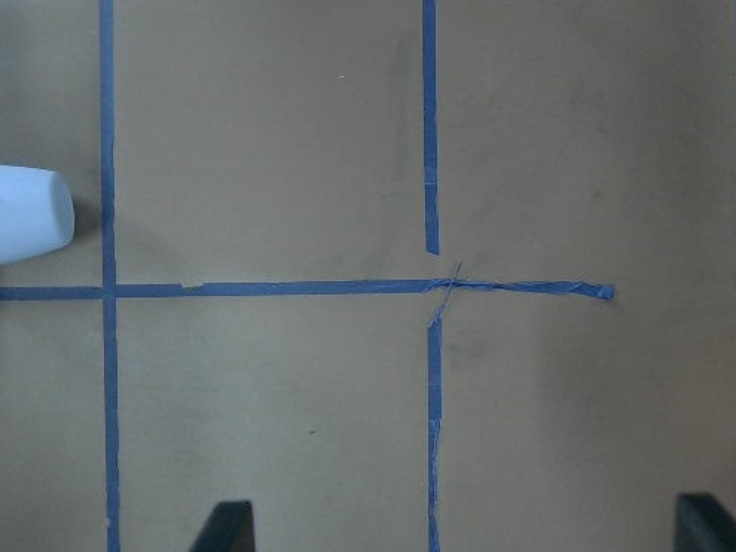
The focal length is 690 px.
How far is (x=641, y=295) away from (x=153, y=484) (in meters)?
0.397

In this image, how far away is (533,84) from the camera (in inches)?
20.09

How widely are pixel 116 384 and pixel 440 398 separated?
0.806ft

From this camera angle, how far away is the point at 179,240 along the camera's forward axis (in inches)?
20.85

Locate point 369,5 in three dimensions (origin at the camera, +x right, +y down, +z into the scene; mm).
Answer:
(1, -203, 515)

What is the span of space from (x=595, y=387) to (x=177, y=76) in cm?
39.3

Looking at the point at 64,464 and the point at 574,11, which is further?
the point at 64,464

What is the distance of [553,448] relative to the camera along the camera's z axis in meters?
0.519

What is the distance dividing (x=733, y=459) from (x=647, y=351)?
0.105 metres

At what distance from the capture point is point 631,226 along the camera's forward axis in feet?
1.672

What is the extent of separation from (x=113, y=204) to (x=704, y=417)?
475 millimetres

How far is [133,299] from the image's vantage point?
533 millimetres

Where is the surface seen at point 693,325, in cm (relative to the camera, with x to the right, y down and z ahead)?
(24.6, 3.7, 50.9)

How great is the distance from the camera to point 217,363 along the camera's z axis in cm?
53.1

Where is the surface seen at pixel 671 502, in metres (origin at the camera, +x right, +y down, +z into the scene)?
(0.230, 0.172, 0.514)

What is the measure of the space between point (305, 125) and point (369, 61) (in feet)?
0.223

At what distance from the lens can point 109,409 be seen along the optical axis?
537 mm

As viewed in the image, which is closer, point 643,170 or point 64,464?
point 643,170

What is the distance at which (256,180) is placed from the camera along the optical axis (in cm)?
52.5

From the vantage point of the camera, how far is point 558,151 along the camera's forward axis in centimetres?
51.1
